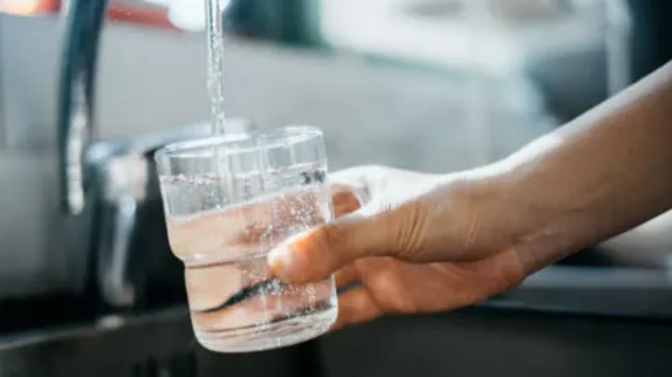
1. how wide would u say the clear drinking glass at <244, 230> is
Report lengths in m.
0.073 m
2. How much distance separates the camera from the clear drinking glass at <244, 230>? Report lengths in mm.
612 mm
